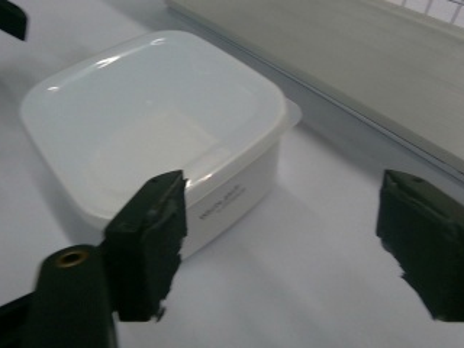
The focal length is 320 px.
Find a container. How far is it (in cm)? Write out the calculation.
Location: (166, 90)
Edge pixels: (70, 201), (251, 71)
Size in the image = √((251 - 70)² + (201 - 71)²) = 223 px
Actual size ≈ 11.0 cm
Depth = focal length × actual size / size in the image = 320 × 11.0 / 223 = 15.8 cm
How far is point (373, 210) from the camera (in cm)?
19.5
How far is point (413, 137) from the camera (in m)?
0.21
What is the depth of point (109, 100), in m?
0.17
